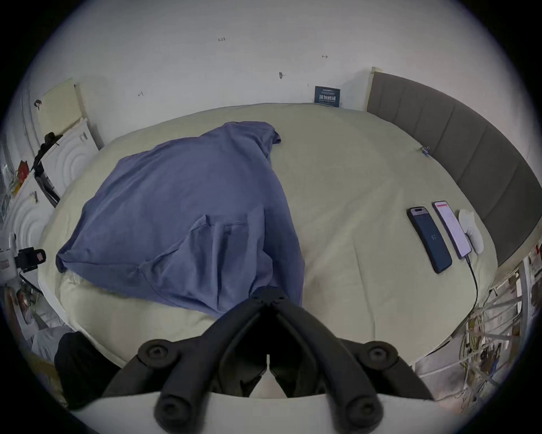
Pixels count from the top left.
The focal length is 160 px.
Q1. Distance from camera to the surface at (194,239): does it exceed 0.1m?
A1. Yes.

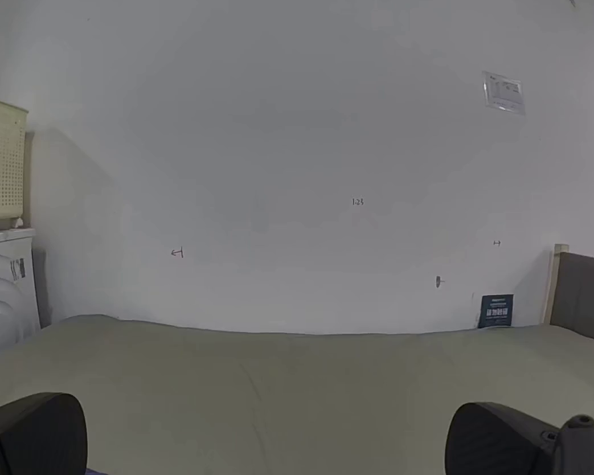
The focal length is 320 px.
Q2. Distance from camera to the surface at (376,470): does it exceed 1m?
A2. No.

